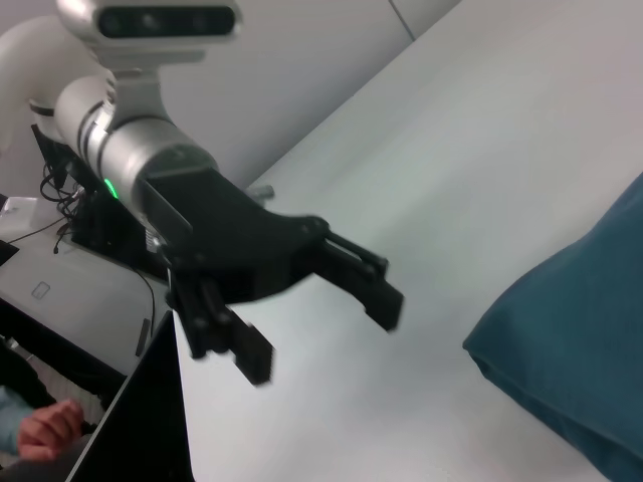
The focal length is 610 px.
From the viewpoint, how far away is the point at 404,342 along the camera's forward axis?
39.3cm

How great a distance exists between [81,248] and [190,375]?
4.439 ft

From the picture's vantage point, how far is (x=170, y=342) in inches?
28.83

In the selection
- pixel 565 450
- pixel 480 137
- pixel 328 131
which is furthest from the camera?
pixel 328 131

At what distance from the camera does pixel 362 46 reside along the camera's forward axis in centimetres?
75.7

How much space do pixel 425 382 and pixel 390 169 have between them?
0.825ft

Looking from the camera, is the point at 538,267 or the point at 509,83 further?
the point at 509,83

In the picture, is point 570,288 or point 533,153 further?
point 533,153

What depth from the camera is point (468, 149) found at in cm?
50.2

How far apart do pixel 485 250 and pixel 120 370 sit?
5.005 feet

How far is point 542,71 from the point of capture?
0.515 metres

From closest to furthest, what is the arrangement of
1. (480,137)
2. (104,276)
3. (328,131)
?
1. (480,137)
2. (328,131)
3. (104,276)

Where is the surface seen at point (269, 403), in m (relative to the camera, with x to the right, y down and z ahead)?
(-0.041, 0.115, 0.437)

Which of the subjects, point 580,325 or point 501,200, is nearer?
point 580,325

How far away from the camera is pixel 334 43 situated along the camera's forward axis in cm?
74.7

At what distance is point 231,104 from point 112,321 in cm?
119.8

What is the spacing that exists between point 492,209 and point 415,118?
0.201 m

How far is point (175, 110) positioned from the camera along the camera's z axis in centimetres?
73.7

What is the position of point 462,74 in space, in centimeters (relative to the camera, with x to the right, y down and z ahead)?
(13.3, -16.6, 60.4)

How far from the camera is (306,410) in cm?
40.7

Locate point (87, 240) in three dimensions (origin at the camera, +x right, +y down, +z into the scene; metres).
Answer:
(-0.672, -0.007, 1.719)

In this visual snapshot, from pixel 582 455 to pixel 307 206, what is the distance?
15.41 inches

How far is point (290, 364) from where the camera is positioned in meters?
0.453
